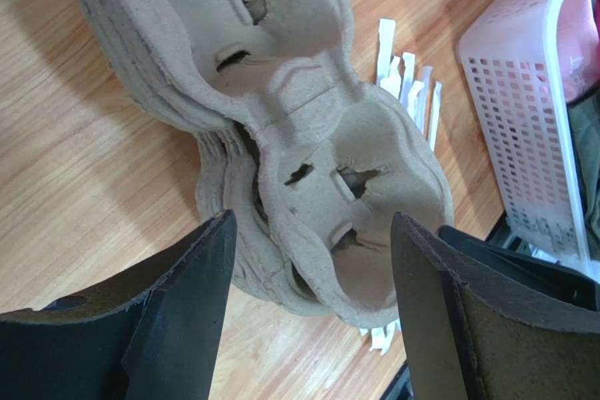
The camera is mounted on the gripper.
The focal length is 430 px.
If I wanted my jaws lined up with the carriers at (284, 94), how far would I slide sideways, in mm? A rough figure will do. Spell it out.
left by thirteen millimetres
